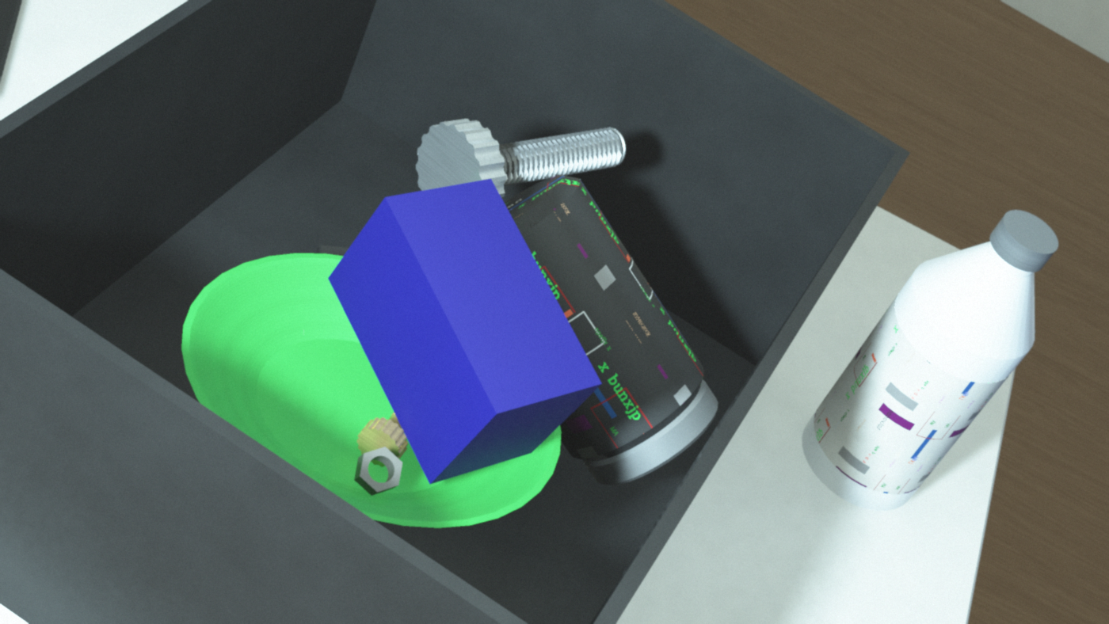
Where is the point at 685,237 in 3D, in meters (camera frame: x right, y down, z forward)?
(0.073, -0.041, 0.959)

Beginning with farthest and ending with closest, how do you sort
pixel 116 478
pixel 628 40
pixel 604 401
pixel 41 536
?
pixel 628 40
pixel 604 401
pixel 41 536
pixel 116 478

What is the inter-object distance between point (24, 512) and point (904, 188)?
217.6cm

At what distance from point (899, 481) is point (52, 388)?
0.48 metres

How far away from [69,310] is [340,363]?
0.530ft

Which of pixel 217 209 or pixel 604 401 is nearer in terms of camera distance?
pixel 604 401

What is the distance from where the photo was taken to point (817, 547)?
90.7 centimetres

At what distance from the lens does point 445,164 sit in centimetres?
79.6

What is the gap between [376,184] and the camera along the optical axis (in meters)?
0.98

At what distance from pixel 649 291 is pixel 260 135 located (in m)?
0.24

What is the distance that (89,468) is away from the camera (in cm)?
64.0

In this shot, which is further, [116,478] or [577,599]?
[577,599]

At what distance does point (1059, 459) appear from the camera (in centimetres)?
237.2

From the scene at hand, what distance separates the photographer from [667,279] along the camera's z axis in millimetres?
980

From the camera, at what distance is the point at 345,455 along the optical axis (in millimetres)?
700

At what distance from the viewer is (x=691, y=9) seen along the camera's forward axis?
2.84m

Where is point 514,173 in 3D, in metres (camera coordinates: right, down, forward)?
(-0.019, -0.065, 0.813)
